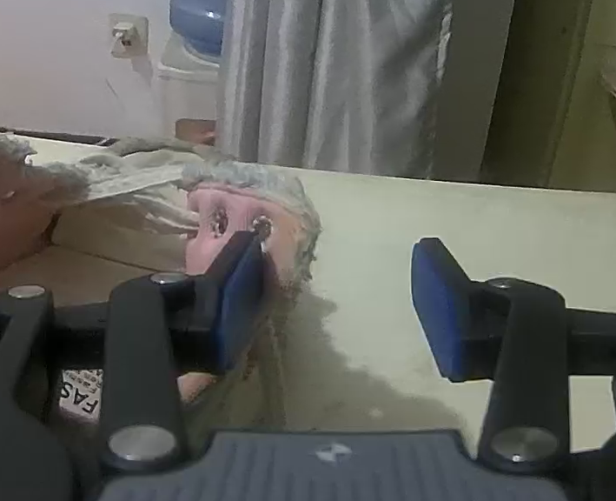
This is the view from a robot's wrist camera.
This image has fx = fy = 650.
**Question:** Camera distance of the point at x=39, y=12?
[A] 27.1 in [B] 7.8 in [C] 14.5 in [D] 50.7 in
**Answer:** [D]

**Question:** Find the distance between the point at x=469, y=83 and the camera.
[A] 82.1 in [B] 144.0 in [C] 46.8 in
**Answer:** [C]

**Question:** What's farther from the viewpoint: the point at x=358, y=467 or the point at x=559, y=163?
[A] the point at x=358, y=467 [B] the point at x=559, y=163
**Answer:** [B]

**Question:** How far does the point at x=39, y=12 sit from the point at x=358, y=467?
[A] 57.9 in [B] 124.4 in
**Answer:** [A]

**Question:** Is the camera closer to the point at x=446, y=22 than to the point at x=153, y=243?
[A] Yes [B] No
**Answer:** [B]

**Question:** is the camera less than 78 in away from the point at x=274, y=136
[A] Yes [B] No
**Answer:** [A]

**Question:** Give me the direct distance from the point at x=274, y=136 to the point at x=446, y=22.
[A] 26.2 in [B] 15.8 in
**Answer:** [B]

